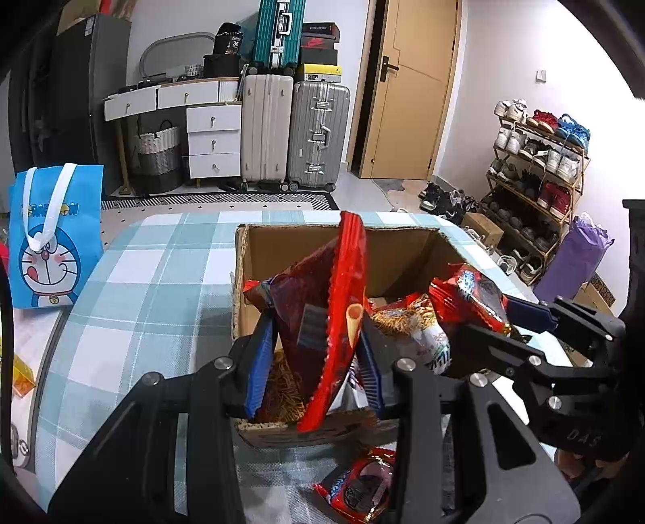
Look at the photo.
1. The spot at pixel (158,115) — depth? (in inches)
62.9 inches
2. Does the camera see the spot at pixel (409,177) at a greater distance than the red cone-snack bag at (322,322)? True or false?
True
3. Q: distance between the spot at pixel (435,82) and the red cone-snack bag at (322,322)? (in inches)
131.3 inches
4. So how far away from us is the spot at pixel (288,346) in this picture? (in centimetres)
10.2 centimetres
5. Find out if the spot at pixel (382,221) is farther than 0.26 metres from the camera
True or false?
True
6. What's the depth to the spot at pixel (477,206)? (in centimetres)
194.4 centimetres
